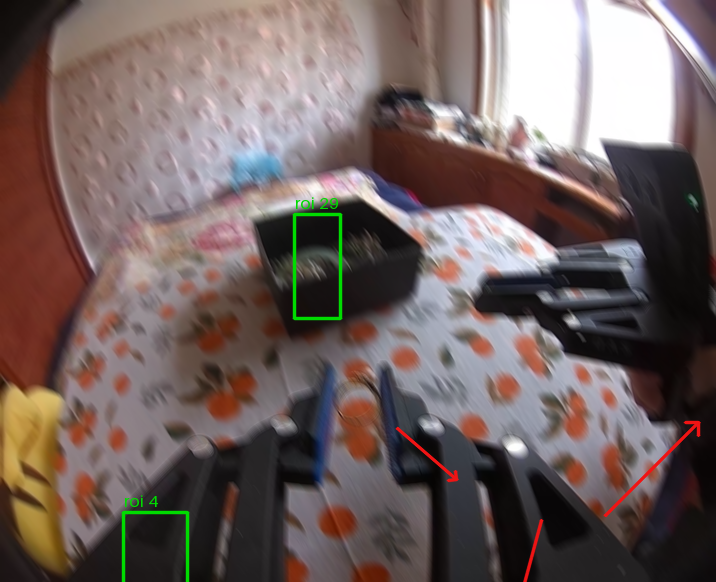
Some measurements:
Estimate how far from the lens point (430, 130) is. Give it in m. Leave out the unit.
1.491

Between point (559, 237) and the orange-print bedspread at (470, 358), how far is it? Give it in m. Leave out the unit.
1.541

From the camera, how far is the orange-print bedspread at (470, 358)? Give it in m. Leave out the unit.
0.212

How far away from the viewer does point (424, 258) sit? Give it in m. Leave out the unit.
0.316

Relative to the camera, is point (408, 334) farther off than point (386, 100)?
no

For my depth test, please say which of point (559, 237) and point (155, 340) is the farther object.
point (559, 237)

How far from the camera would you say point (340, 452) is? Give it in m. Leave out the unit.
0.157

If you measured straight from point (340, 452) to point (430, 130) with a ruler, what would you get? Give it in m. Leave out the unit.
1.880

